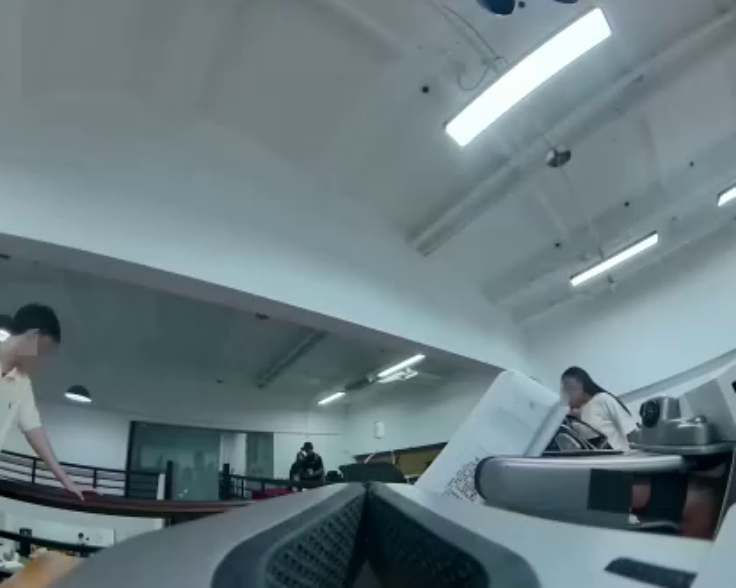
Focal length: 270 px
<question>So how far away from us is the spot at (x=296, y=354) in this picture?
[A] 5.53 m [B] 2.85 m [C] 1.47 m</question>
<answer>A</answer>
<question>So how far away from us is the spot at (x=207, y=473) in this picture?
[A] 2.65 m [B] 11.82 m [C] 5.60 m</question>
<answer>C</answer>
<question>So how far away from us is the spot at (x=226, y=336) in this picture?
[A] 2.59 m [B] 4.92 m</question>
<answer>B</answer>
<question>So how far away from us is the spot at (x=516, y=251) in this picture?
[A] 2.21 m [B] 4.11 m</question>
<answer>B</answer>
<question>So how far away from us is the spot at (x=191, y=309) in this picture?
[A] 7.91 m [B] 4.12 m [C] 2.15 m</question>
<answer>B</answer>
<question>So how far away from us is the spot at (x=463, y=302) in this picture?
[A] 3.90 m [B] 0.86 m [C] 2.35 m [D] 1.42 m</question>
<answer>A</answer>
